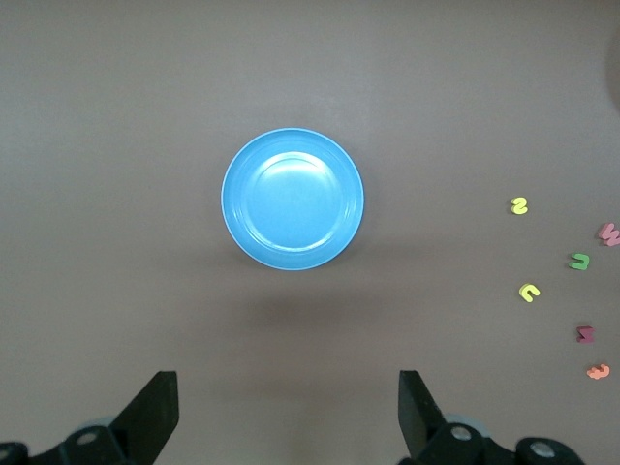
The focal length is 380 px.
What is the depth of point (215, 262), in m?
0.557
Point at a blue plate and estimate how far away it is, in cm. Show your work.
Pixel: (292, 189)
Endpoints: (292, 128), (292, 269)
Apparent size = 269 - 128 = 141 px
Physical size ≈ 19.6 cm
Distance from the camera = focal length * physical size / apparent size = 380 * 19.6 / 141 = 52.8 cm
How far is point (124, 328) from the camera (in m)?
0.573
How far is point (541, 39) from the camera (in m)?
0.509
